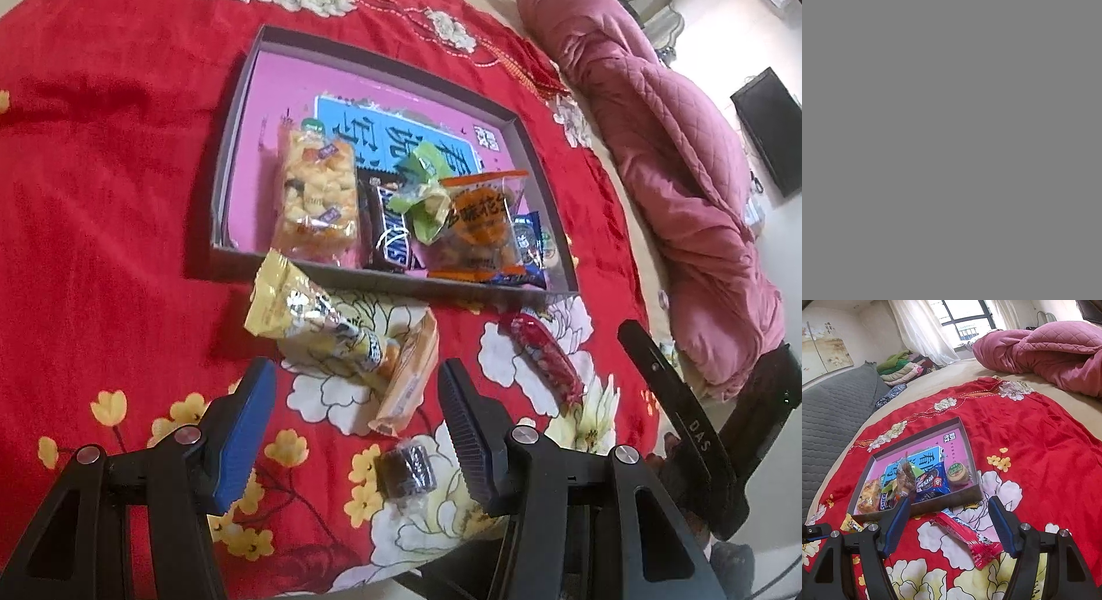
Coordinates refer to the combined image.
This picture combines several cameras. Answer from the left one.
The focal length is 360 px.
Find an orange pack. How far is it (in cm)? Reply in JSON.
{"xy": [409, 380], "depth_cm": 19.3}
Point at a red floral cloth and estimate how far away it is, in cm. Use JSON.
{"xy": [77, 165], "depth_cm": 17.0}
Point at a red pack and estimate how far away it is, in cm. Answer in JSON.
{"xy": [543, 357], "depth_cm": 26.1}
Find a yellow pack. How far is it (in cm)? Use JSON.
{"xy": [310, 334], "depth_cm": 16.8}
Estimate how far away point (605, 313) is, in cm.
34.3
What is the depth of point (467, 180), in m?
0.261
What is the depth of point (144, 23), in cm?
22.3
